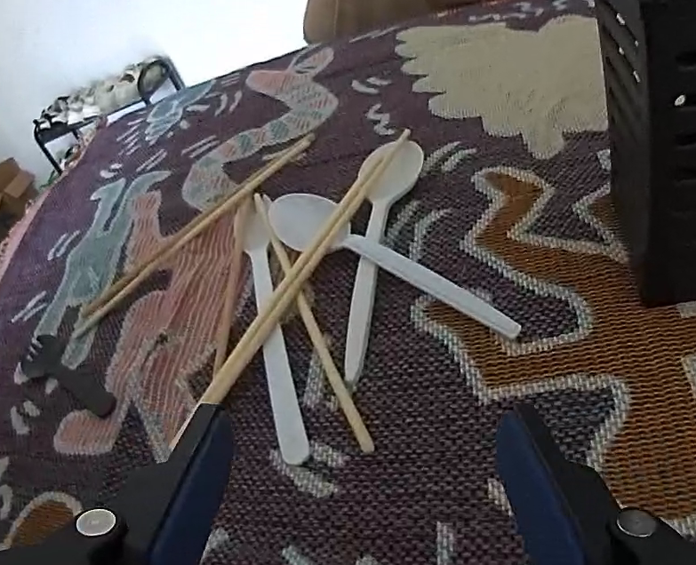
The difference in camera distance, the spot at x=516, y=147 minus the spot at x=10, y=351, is -4.5 cm.
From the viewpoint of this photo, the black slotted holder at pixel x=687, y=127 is 13.4 cm away.
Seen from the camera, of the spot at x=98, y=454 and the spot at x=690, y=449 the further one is the spot at x=98, y=454.
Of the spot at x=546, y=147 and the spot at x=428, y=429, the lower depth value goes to the spot at x=428, y=429.
